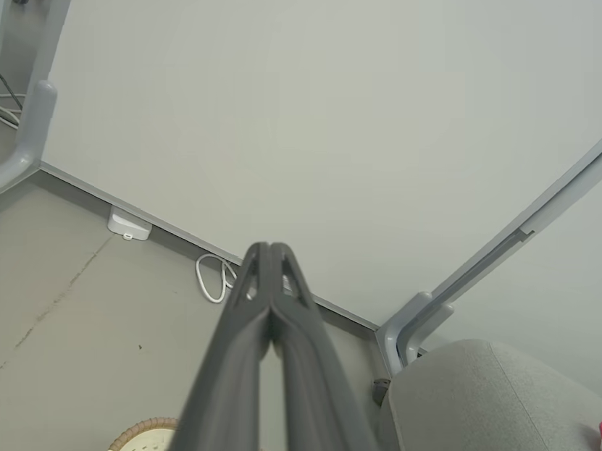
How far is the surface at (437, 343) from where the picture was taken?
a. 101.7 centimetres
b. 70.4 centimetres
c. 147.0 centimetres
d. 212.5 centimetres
a.
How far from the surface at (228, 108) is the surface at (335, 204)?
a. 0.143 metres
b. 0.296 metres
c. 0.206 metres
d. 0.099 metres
b.
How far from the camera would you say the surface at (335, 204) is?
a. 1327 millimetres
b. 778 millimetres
b.
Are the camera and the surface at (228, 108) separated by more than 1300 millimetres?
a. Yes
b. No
b.
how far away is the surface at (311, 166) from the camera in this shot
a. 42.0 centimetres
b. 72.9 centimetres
b.
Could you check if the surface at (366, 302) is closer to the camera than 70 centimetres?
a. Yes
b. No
b.
